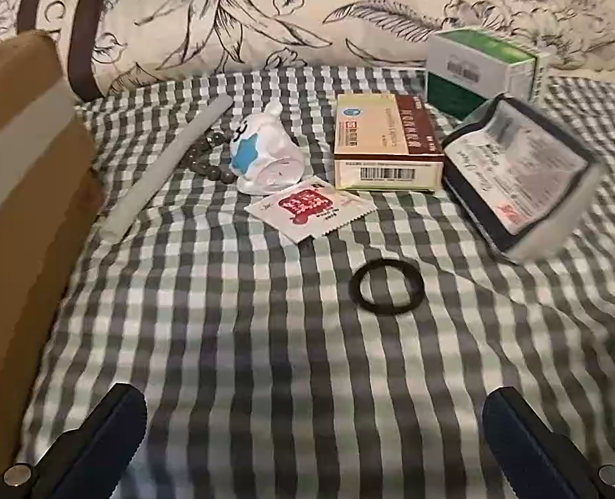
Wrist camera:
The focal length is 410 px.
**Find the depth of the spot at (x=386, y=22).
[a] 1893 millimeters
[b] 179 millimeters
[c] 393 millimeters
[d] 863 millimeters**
c

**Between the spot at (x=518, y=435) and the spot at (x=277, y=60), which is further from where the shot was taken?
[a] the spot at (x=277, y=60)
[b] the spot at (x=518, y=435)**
a

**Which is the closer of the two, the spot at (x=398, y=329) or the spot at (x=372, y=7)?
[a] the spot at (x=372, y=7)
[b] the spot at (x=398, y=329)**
b

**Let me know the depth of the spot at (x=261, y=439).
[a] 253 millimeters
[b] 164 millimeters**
b

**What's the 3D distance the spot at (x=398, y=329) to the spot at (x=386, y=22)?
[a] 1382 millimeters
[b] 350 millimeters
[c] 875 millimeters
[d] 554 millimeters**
b

